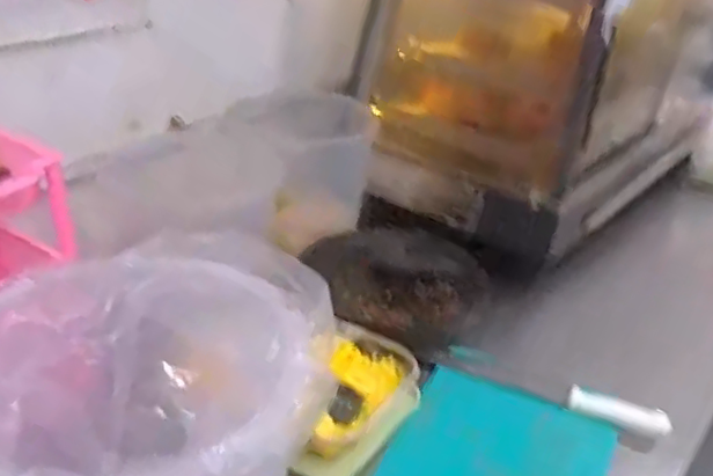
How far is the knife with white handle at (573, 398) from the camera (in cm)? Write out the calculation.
Opposite edges: (445, 356), (673, 431)
Actual span: about 32.3 cm
Span in the image = sqrt((673 - 445)^2 + (431 - 356)^2) = 240 px
Focal length: about 710 px
Depth = focal length * actual span / span in the image = 710 * 32.3 / 240 = 95.6 cm
